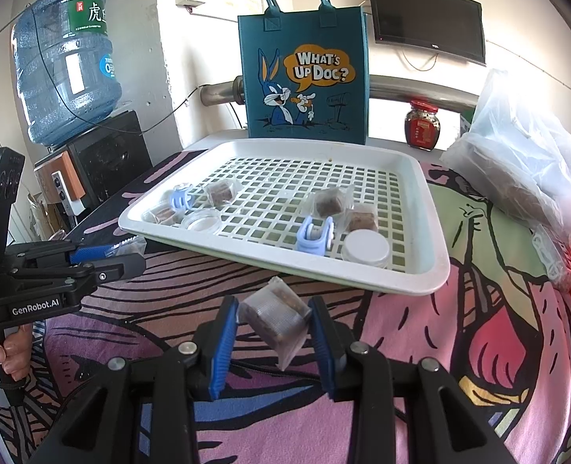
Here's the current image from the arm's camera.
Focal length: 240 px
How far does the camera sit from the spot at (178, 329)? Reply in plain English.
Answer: 6.1 inches from the camera.
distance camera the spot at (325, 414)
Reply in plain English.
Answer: The depth is 4.2 inches.
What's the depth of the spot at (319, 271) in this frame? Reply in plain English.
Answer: It's 5.8 inches away.
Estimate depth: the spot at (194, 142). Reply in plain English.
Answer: Around 22.7 inches.
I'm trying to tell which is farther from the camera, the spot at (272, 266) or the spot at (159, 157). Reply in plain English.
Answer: It would be the spot at (159, 157).
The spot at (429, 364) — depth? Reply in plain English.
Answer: The spot at (429, 364) sits about 2.5 inches away.
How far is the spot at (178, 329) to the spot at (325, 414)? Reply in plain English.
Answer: Roughly 4.6 inches.
